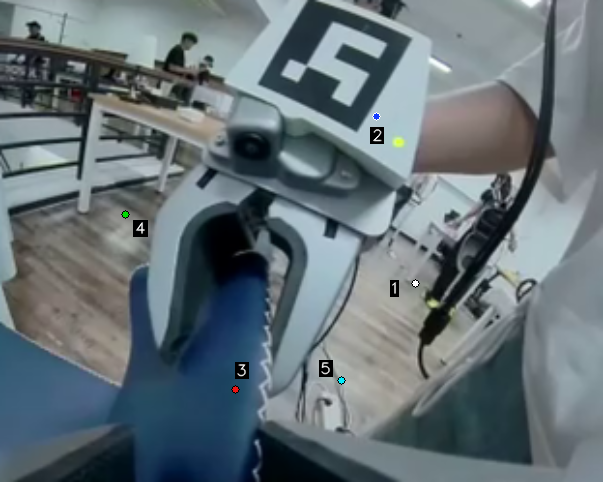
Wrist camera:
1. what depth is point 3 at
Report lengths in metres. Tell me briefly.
Roughly 0.1 meters from the viewpoint.
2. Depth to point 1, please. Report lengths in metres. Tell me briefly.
The depth is 3.7 meters.
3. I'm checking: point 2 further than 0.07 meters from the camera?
Yes.
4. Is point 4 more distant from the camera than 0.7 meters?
Yes.
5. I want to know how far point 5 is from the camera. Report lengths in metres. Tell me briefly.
Maybe 1.4 meters.
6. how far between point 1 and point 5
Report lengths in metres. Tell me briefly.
They're about 2.6 meters apart.
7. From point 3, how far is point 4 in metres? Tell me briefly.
About 2.0 meters, straight-line.
